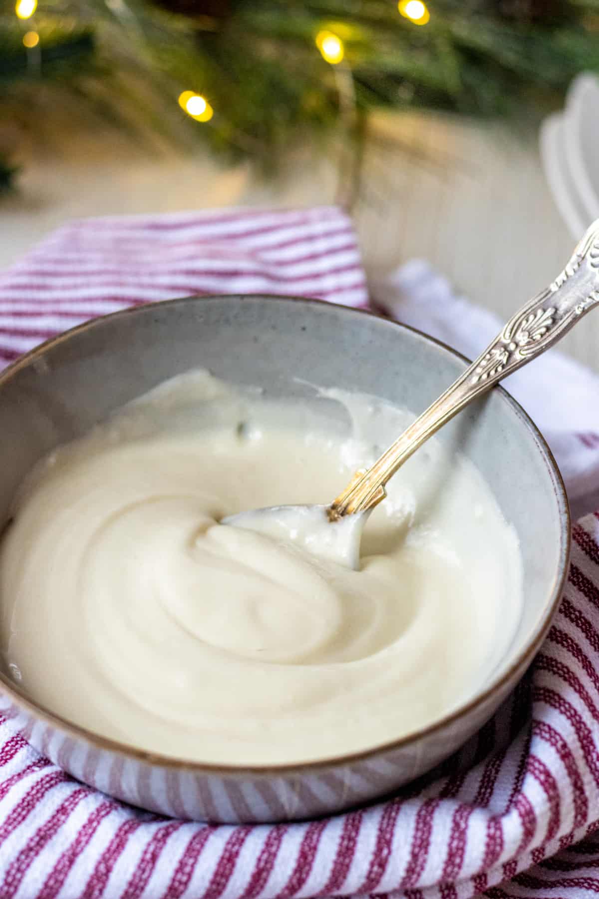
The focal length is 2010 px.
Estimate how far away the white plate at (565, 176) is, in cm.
66.2
